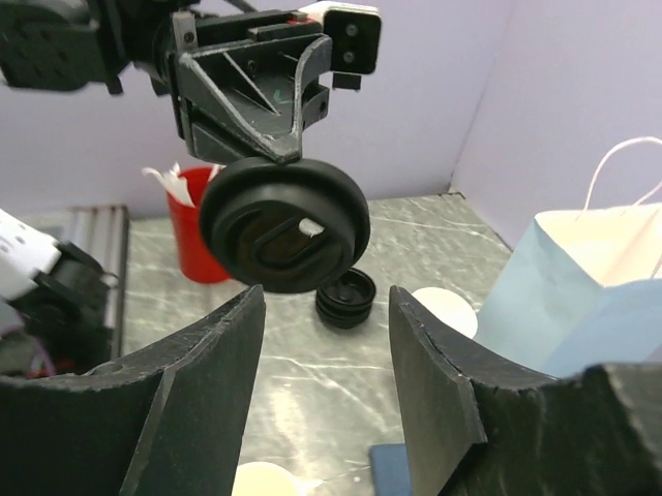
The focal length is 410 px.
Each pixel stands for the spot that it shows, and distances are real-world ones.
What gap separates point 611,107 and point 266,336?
2.029 feet

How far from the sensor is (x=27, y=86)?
274 millimetres

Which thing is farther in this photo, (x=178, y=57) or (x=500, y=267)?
(x=500, y=267)

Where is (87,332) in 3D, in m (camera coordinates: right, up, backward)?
(-0.311, -0.107, -0.498)

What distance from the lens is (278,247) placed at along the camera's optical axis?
0.208 meters

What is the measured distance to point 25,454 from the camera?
0.139ft

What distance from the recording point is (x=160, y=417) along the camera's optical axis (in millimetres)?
65

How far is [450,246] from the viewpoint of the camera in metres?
0.813

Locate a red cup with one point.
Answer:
[191,243]

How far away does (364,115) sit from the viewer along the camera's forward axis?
0.797 meters

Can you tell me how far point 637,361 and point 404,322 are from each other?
23.23 inches

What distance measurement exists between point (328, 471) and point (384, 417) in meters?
0.099

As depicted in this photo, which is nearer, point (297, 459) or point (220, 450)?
point (220, 450)

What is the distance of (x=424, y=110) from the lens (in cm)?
83.5

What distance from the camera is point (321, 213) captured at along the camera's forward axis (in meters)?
0.186

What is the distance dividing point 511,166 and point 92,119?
0.758m

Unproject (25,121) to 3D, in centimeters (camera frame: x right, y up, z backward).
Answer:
(-47.6, 18.9, -61.1)

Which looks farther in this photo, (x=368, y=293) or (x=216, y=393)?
(x=368, y=293)
